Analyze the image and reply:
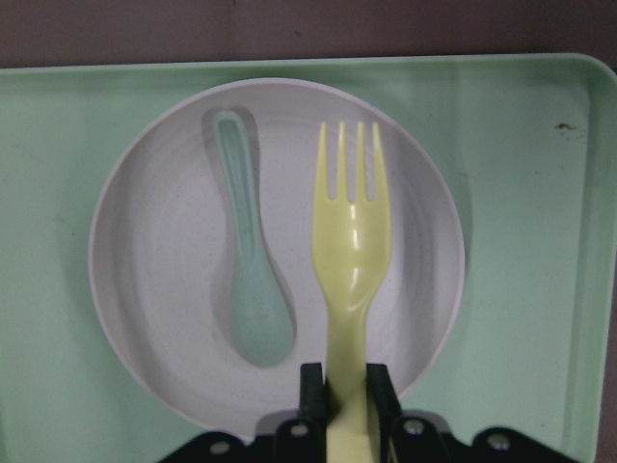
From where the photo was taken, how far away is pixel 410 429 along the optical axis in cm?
11.2

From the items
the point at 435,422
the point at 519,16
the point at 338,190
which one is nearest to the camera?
the point at 435,422

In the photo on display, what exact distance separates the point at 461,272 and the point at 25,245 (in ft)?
0.808

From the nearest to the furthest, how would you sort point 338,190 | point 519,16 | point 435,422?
1. point 435,422
2. point 338,190
3. point 519,16

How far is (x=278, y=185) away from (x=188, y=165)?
0.050 meters

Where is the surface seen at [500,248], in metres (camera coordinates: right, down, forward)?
(0.109, 0.009, 0.254)

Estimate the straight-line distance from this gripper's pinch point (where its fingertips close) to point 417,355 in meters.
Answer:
0.117

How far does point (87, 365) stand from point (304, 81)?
0.208 metres

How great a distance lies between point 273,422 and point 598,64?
0.243 metres

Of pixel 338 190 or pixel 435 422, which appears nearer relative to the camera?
pixel 435 422

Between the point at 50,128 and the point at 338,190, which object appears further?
the point at 50,128

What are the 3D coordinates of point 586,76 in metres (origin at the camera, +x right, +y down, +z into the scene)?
(0.149, -0.084, 0.239)

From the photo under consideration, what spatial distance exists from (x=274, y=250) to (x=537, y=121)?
0.161 m

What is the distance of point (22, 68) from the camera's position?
9.38 inches

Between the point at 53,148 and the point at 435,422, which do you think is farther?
the point at 53,148

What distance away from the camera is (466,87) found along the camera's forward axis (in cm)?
24.1

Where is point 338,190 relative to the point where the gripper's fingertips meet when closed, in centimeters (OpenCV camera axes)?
(-0.1, -7.4, 0.6)

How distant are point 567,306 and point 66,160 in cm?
29.7

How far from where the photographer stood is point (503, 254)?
25.5 cm

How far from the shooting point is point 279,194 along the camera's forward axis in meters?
0.249

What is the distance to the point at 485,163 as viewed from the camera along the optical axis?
0.248 meters

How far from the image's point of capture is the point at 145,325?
25.8 cm

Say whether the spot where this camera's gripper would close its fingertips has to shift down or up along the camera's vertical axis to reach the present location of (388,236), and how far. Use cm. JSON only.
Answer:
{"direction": "up", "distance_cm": 5.6}

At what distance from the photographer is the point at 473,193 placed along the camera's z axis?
0.250 metres

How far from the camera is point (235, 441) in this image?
0.356 feet

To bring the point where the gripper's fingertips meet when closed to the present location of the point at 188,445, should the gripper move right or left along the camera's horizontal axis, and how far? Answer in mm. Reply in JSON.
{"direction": "left", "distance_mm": 41}

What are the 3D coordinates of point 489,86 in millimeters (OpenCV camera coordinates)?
(97, -79, 241)
